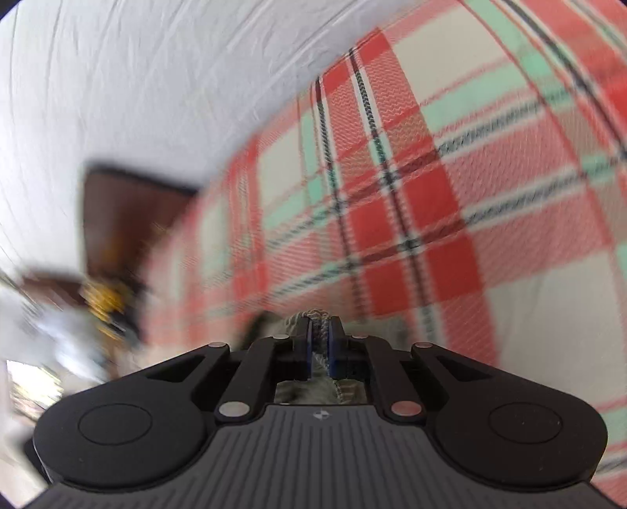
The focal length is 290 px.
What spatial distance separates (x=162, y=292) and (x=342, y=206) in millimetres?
574

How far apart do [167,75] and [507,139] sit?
36.6 centimetres

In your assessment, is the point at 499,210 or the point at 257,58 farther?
the point at 257,58

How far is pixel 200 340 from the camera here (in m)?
0.410

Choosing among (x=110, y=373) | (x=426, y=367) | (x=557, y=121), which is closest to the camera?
(x=426, y=367)

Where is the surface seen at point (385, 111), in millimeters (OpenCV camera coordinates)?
(48, -107, 199)

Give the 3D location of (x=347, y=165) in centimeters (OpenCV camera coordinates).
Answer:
(2.0, -6.9, 22.4)

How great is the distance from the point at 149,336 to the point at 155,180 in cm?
47.3

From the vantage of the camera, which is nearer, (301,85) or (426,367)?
(426,367)

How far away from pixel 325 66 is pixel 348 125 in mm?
143

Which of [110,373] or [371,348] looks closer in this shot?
[371,348]

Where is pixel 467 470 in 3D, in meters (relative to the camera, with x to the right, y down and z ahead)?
(0.025, 0.038, 0.036)

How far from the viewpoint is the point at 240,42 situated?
0.257 metres

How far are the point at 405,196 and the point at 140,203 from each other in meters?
0.533

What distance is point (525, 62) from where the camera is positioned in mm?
119

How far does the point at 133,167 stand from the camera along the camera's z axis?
430 millimetres

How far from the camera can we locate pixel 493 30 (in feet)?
0.432

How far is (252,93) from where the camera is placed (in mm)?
335

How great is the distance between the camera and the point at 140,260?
80.4 cm

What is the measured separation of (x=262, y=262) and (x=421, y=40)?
0.256 metres

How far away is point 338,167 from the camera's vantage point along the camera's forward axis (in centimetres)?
23.0

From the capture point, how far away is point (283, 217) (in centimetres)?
27.9

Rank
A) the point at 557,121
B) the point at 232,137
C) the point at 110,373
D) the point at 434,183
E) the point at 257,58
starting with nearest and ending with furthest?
1. the point at 557,121
2. the point at 434,183
3. the point at 257,58
4. the point at 232,137
5. the point at 110,373
